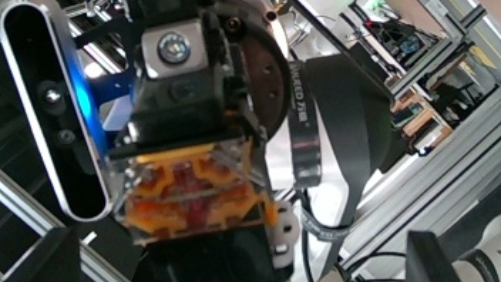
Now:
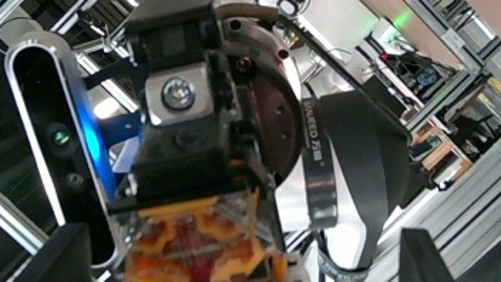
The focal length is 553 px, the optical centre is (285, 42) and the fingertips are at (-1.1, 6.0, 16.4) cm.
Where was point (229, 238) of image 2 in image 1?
[224, 183]
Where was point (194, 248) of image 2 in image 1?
[191, 192]
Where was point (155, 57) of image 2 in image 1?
[150, 13]
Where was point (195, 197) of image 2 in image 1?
[193, 144]
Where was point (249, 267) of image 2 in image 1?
[243, 209]
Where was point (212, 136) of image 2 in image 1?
[208, 87]
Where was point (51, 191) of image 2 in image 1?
[43, 147]
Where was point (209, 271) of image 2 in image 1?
[206, 213]
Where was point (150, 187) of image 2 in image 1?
[148, 135]
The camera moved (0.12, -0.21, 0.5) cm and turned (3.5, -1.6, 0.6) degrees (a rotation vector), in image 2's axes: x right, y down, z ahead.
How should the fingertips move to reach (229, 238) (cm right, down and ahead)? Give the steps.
In image 1: (224, 183)
Lens distortion: small, but the shift is too small to rely on once the turn is undone
Depth ≈ 16.0 cm
Right of the camera = (x − centre x) × depth ÷ focal length = (229 − 285) × 16.0 ÷ 553 = -1.6 cm
Down from the camera = (y − centre y) × depth ÷ focal length = (238 − 42) × 16.0 ÷ 553 = 5.7 cm
Offset = (right, down, depth) − fingertips = (-1.6, 5.7, 16.0) − (-1.1, 6.0, 16.4) = (-0.5, -0.3, -0.4) cm
Would closing now pinch that exact spot? yes
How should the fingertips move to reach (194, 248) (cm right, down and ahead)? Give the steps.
In image 1: (191, 192)
Lens distortion: small, but the shift is too small to rely on once the turn is undone
Depth ≈ 16.0 cm
Right of the camera = (x − centre x) × depth ÷ focal length = (194 − 285) × 16.0 ÷ 553 = -2.6 cm
Down from the camera = (y − centre y) × depth ÷ focal length = (248 − 42) × 16.0 ÷ 553 = 6.0 cm
Offset = (right, down, depth) − fingertips = (-2.6, 6.0, 16.0) − (-1.1, 6.0, 16.4) = (-1.5, 0.0, -0.4) cm
Would closing now pinch that exact spot? yes
